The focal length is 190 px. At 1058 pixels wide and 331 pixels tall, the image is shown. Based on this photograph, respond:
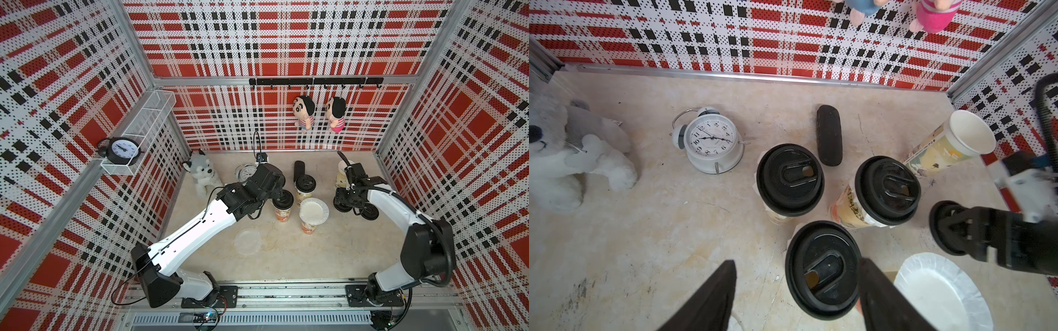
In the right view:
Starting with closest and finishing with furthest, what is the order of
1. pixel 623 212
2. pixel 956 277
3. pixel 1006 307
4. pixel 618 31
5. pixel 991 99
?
pixel 956 277 < pixel 623 212 < pixel 1006 307 < pixel 618 31 < pixel 991 99

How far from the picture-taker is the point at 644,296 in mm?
298

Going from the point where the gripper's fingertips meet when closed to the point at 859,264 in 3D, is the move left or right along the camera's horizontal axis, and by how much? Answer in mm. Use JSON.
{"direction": "right", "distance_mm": 32}

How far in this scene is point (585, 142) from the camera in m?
0.28

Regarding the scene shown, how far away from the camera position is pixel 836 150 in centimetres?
44.3

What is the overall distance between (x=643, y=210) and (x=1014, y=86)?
3.218ft

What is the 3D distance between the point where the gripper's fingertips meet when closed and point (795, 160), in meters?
0.15

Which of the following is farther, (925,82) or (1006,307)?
(925,82)

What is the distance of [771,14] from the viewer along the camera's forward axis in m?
0.44

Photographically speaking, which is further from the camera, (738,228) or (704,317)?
(738,228)

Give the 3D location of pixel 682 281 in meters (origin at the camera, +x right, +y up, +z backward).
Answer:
(-0.193, -0.186, -0.314)

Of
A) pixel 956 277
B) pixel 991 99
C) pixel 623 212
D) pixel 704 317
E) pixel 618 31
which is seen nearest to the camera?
pixel 704 317

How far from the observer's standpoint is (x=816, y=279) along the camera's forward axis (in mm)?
188

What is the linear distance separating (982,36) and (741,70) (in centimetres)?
70.0

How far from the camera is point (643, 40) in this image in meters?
0.46

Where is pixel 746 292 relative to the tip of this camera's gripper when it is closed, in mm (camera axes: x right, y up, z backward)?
(-87, -158, -227)

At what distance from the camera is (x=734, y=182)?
1.306 feet

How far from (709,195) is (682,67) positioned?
1.256 feet

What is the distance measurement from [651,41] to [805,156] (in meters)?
0.52

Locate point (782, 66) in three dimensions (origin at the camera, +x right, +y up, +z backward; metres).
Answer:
(-0.042, 0.276, -0.571)

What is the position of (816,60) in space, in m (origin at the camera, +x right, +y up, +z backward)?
(0.062, 0.293, -0.566)

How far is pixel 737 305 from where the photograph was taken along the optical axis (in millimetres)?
313

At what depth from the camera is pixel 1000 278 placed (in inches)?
16.20

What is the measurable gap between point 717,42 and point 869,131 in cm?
46.3

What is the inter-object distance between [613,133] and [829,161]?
0.44 meters

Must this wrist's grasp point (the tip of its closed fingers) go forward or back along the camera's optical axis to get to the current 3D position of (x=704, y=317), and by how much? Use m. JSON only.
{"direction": "back", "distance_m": 0.031}
